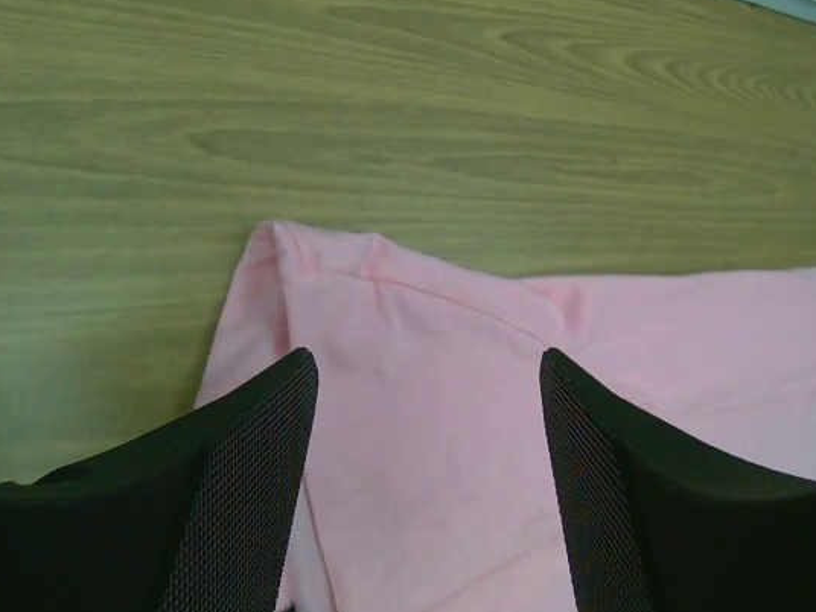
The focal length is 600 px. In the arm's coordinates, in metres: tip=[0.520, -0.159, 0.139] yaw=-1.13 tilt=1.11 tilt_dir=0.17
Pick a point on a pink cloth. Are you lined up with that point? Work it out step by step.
Pink cloth: at (427, 541)
Spot straight below the gripper: (304, 367)
Offset right in the picture ~ 0.059 m
Offset up in the picture ~ -0.081 m
Picture right, in the arm's axes = (cos(yaw), sin(yaw)) = (cos(-1.13), sin(-1.13)) = (0.427, -0.904)
Picture up, in the arm's axes = (-sin(yaw), cos(yaw)) = (0.904, 0.427)
Move = offset right * picture right + offset up * picture up = 0.059 * (0.427, -0.904) + (-0.081) * (0.904, 0.427) = (-0.048, -0.088) m
Goal = tip + move = (0.520, -0.159) + (-0.048, -0.088) = (0.472, -0.247) m
Distance to move = sqrt((-0.048)**2 + (-0.088)**2) = 0.100 m
Lined up (within 0.02 m)? 0.100 >= 0.02, so no
